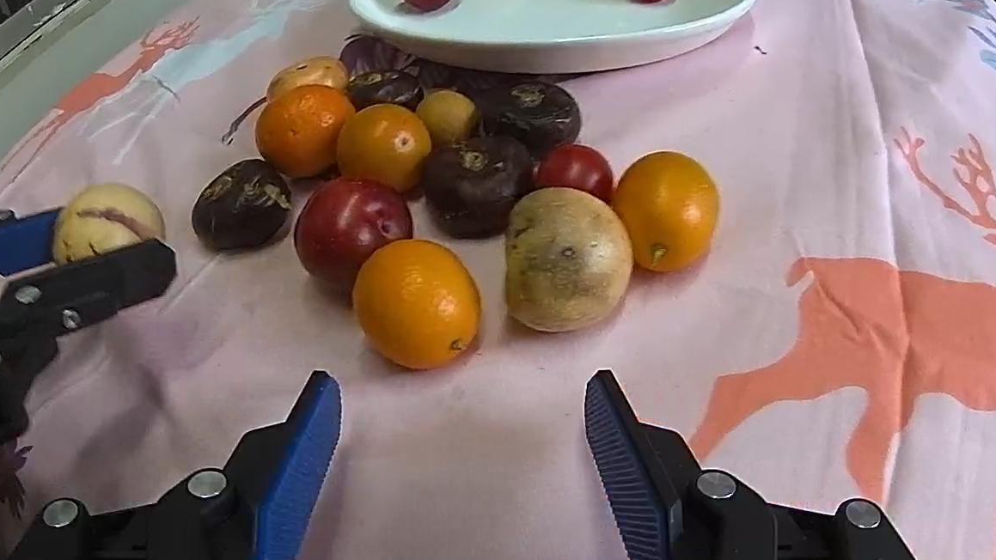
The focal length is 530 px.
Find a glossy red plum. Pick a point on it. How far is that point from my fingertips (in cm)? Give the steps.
Where the fingertips would meet: at (469, 394), depth ≈ 12.9 cm
Glossy red plum: at (352, 230), depth ≈ 15.9 cm
Forward = object depth - fingertip depth = 15.9 - 12.9 = 3.0 cm
Right of the fingertips ≈ -3.5 cm
Down from the fingertips ≈ -4.2 cm
Total distance = √(forward² + right² + down²) = √(3.0² + (-3.5)² + (-4.2)²) = 6.2 cm
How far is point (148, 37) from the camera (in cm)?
43.1
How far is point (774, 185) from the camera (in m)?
0.18
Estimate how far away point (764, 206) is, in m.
0.18
